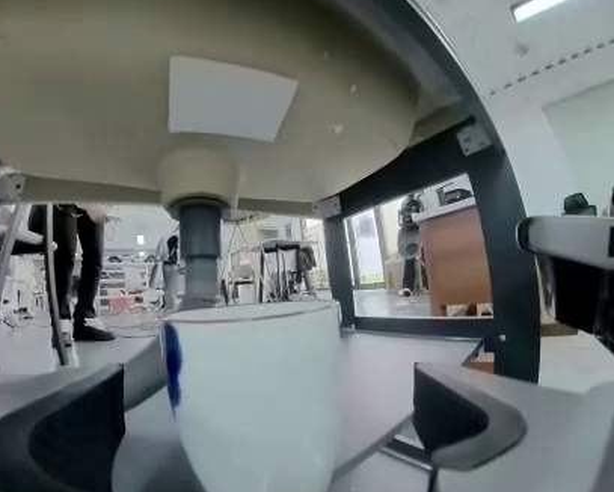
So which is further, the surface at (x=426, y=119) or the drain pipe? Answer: surface at (x=426, y=119)
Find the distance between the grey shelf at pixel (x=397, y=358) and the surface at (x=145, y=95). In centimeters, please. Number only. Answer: 36.5
